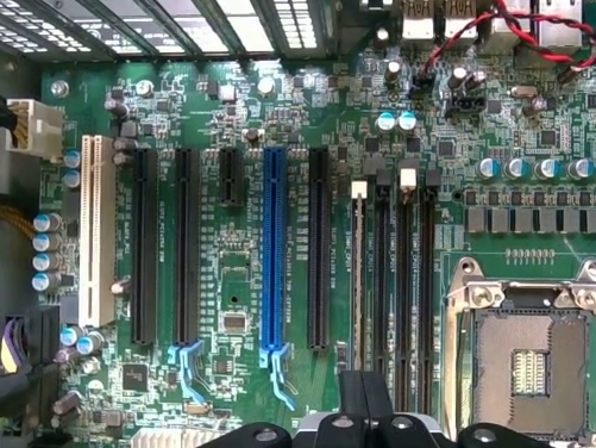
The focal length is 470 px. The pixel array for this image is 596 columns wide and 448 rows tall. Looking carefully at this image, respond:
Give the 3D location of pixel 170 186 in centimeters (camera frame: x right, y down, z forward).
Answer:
(-6.0, -1.8, 22.6)

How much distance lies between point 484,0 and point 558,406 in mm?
181

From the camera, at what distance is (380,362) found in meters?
0.213

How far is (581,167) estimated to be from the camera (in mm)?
195

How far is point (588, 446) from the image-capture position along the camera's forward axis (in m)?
0.202

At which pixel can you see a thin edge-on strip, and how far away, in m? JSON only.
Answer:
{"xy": [358, 265], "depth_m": 0.212}

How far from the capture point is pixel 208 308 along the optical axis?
0.224 m

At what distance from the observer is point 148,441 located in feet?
0.722

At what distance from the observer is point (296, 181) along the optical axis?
0.718ft

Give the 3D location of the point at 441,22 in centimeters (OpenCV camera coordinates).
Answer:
(6.4, -8.9, 20.0)

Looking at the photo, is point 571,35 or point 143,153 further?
point 143,153

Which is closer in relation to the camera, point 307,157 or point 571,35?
point 571,35

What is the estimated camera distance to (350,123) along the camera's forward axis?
0.215 metres

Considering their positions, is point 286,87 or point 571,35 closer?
point 571,35

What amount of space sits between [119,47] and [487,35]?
6.37 inches

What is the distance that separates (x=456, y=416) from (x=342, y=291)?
3.00 inches

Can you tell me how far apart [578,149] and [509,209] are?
0.136ft

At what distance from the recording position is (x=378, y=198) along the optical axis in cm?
20.2

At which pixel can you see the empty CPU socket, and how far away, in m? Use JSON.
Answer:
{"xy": [528, 366], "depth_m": 0.206}
